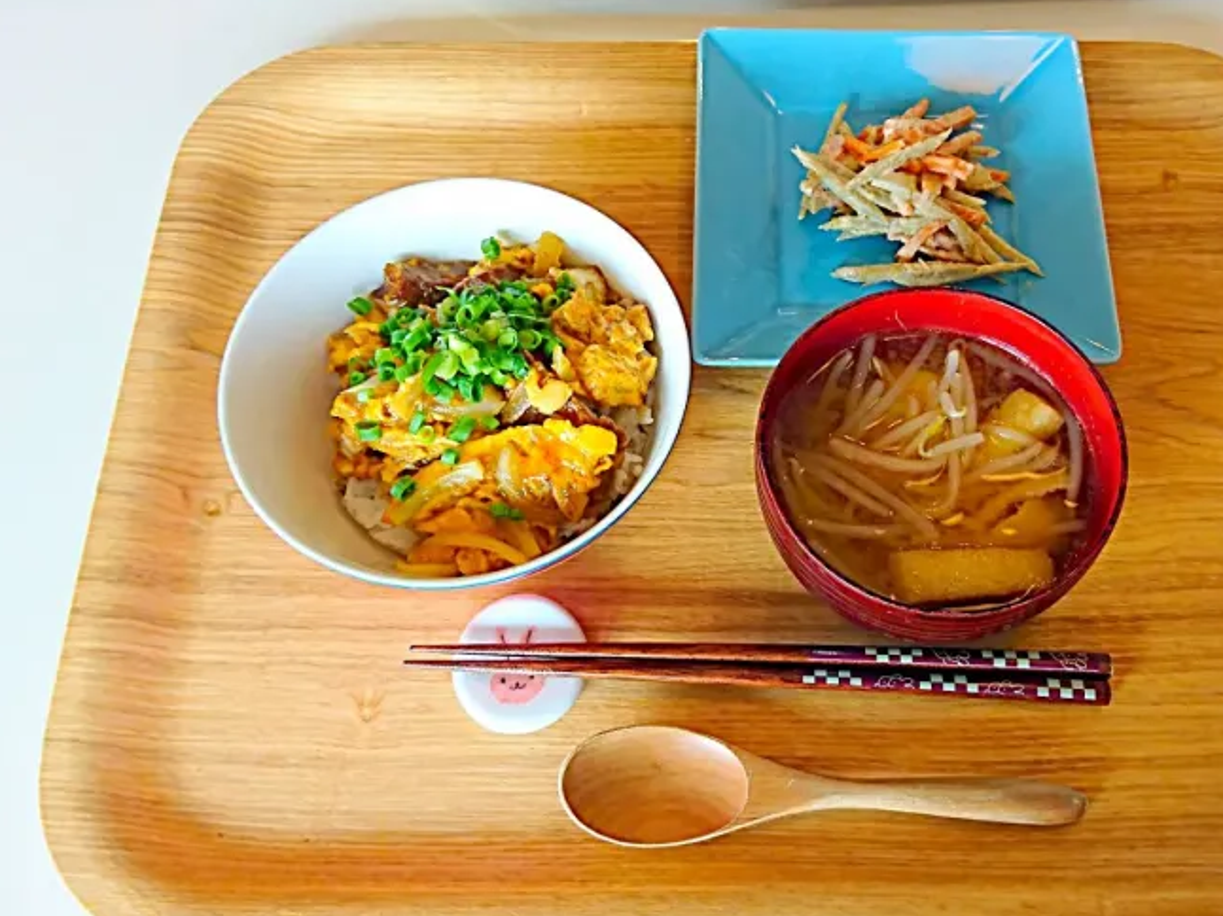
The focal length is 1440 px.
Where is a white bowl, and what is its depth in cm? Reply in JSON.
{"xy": [317, 309], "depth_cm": 48.5}
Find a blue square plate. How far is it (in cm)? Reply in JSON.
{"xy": [881, 84], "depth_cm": 55.9}
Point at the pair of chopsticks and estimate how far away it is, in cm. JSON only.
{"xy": [797, 667], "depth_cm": 43.4}
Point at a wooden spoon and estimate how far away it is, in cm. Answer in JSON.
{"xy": [760, 792], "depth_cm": 42.1}
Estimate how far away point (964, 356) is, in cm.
44.8
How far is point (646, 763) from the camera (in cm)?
43.2
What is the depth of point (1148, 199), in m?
0.536
